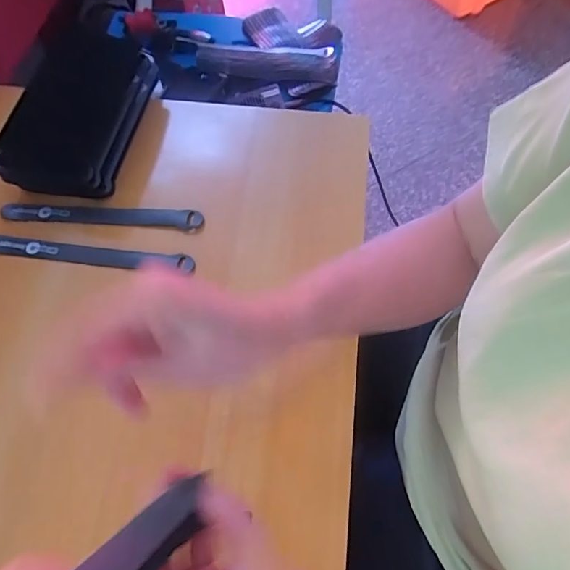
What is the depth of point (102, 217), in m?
0.442
